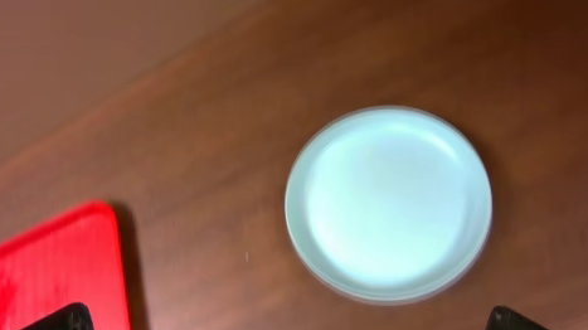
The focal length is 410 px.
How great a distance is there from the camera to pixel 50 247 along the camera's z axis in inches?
20.09

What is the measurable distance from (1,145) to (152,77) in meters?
0.248

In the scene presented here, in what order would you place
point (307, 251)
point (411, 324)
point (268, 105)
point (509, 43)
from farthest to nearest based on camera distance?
point (268, 105) > point (509, 43) > point (307, 251) > point (411, 324)

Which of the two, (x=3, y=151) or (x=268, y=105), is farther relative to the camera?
(x=3, y=151)

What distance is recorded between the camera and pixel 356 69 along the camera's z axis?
475mm

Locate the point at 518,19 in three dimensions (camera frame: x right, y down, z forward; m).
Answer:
(0.237, -0.154, 0.436)

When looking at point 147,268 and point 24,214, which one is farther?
point 24,214

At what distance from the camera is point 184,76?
22.00 inches

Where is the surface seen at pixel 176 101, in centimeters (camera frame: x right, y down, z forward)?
(-15.6, -8.5, 54.5)

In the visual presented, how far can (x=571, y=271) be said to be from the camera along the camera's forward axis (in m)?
0.329

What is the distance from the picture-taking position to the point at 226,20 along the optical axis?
56.8 centimetres

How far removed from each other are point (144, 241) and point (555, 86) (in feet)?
1.521

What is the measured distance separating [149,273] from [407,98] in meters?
0.343

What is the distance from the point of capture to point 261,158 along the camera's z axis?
0.467 metres

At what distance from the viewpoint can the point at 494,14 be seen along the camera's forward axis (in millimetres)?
447

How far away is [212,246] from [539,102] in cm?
35.9

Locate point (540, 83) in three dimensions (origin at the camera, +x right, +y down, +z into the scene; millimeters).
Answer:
(240, -79, 400)

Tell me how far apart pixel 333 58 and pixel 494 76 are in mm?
177

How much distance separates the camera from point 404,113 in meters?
0.404

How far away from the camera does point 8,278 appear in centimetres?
51.3

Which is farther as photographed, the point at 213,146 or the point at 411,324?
the point at 213,146

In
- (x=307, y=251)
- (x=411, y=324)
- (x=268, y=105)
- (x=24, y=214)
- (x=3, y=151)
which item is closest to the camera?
(x=411, y=324)

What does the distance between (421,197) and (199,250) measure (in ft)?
0.785
